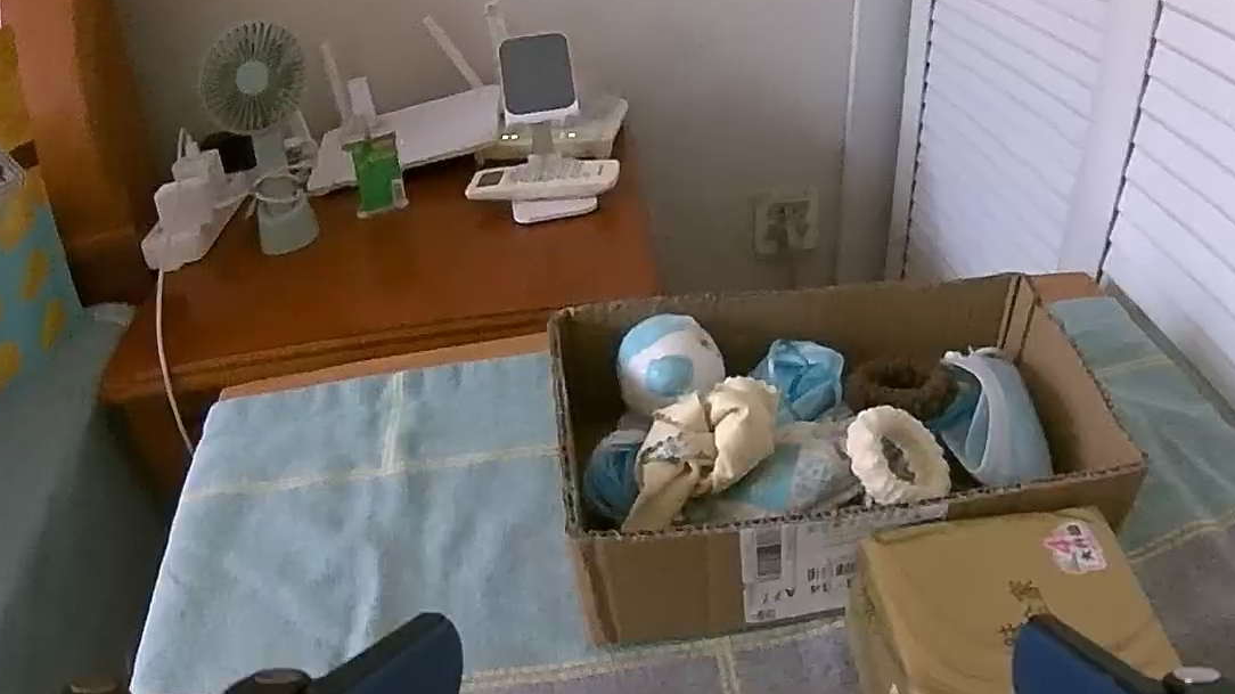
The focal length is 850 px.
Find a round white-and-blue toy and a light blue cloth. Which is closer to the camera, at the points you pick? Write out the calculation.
Round white-and-blue toy: pixel (668, 358), depth: about 34.8 cm
Light blue cloth: pixel (41, 604), depth: about 45.4 cm
Depths: 34.8 < 45.4
Closer to the camera: round white-and-blue toy
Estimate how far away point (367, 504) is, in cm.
38.1
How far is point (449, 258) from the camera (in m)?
0.668
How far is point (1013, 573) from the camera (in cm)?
27.4
